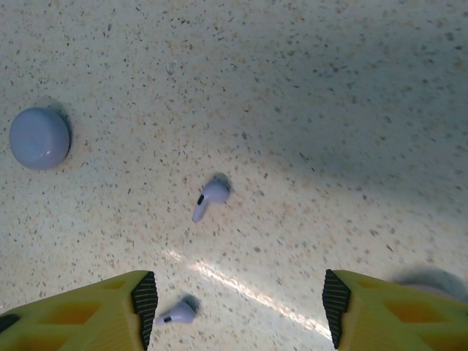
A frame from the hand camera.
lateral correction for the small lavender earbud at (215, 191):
left: 0.6 inches
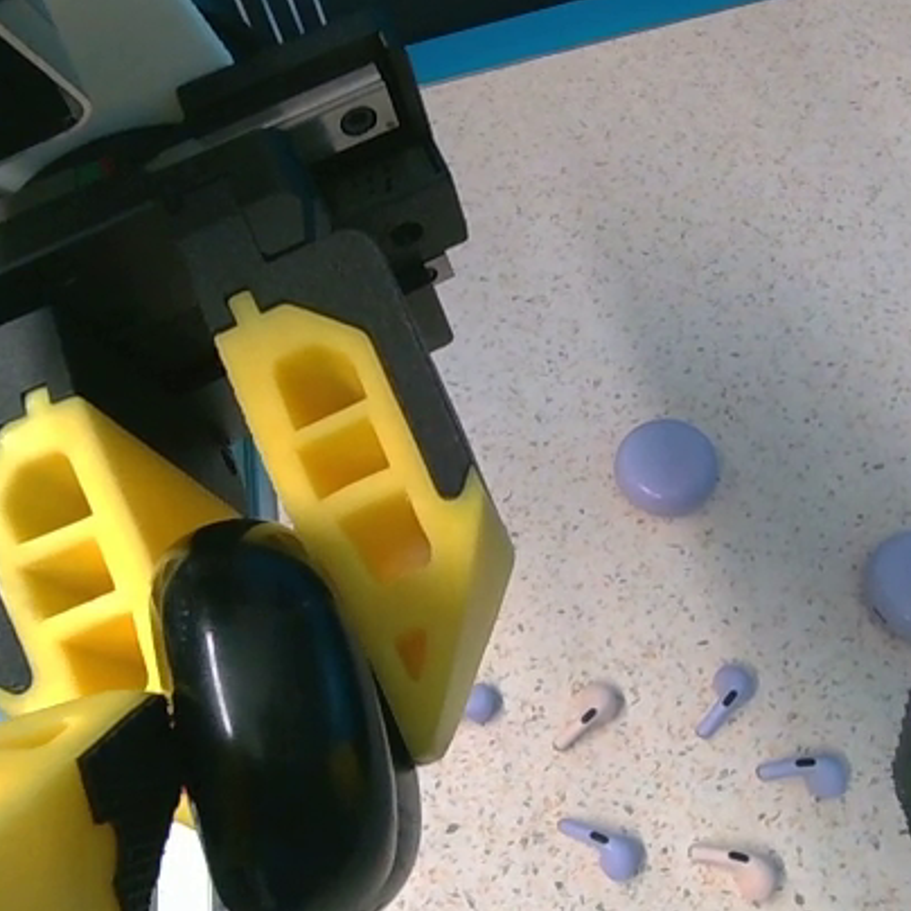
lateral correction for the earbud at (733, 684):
right: 3.3 inches
